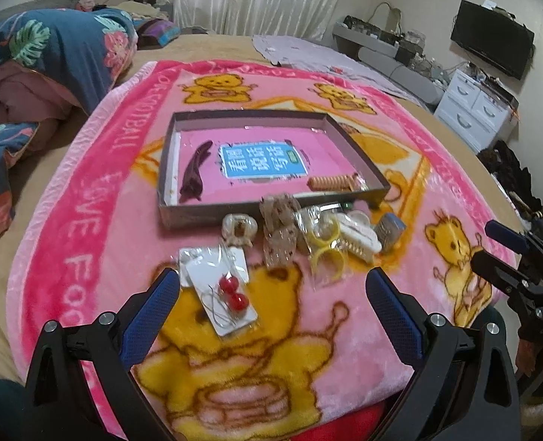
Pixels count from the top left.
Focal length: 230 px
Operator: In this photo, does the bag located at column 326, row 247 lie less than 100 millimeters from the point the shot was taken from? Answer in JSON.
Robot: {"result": false}
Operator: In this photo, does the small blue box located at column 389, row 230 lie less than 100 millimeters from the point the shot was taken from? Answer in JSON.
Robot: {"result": false}
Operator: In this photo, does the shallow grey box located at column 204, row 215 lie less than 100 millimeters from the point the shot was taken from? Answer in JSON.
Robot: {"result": false}
